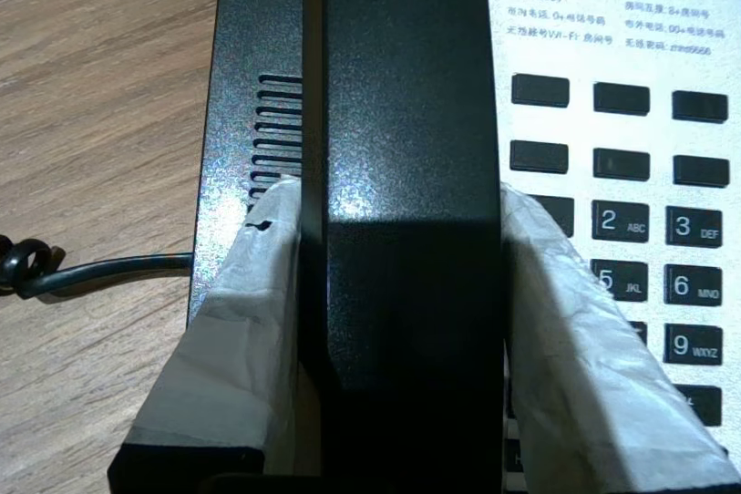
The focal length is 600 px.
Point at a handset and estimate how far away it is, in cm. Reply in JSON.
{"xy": [404, 123], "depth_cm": 9.7}
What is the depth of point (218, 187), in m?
0.153
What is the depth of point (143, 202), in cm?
19.1
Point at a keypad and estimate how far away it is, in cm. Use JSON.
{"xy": [622, 169], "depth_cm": 15.8}
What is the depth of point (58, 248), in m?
0.185
